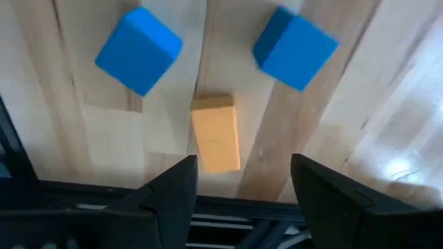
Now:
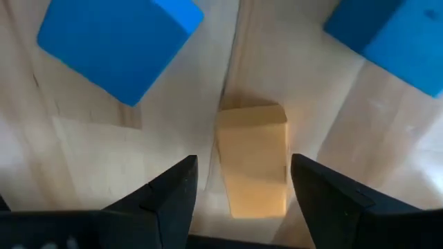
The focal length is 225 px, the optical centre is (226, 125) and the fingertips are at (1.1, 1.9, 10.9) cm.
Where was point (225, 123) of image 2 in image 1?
[197, 107]
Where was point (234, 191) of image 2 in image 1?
[205, 155]
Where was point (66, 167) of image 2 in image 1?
[86, 143]
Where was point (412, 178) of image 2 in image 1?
[322, 143]
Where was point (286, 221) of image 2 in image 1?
[244, 178]
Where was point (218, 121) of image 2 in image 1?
[192, 107]
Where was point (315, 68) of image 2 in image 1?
[251, 72]
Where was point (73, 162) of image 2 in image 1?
[92, 138]
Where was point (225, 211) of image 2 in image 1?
[200, 168]
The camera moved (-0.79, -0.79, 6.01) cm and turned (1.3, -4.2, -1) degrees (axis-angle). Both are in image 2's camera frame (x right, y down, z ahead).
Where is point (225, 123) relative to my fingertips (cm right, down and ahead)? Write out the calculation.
Same point in image 1: (197, 107)
Lens distortion: small
Corrected for the turn = (197, 107) rotated by (-1.3, 4.2, 1) degrees = (214, 112)
Shift in x = 214 - 225 = -11 px
Pixels from centre = 214 - 226 = -12 px
Depth = (focal length × move right - pixels from centre × move ahead) / shift = (225 × (-0.79) - (-12) × 6.01) / (-11) = (-177.75 - (-72.12)) / (-11) = -105.63 / (-11) = 9.6 cm
Right of the camera = (x - centre x) × depth / focal length = (225 - 226) × 9.6 / 225 = 0.0 cm
Down from the camera = (y - centre y) × depth / focal length = (123 - 125) × 9.6 / 225 = -0.1 cm
Offset = (right, down, depth) - fingertips = (0.0, -0.1, 9.6) - (1.1, 1.9, 10.9) = (-1.1, -2.0, -1.3) cm
Would closing now pinch that exact spot? no
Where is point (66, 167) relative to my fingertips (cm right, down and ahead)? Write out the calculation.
Same point in image 1: (86, 143)
Lens distortion: small
Corrected for the turn = (86, 143) rotated by (-1.3, 4.2, 1) degrees = (107, 145)
Shift in x = 107 - 66 = 41 px
Pixels from centre = 107 - 226 = -119 px
Depth = (focal length × move right - pixels from centre × move ahead) / shift = (225 × (-0.79) - (-119) × 6.01) / 41 = (-177.75 - (-715.19)) / 41 = 537.44 / 41 = 13.1 cm
Right of the camera = (x - centre x) × depth / focal length = (66 - 226) × 13.1 / 225 = -9.3 cm
Down from the camera = (y - centre y) × depth / focal length = (167 - 125) × 13.1 / 225 = 2.4 cm
Offset = (right, down, depth) - fingertips = (-9.3, 2.4, 13.1) - (1.1, 1.9, 10.9) = (-10.4, 0.5, 2.2) cm
Would closing now pinch that exact spot? no
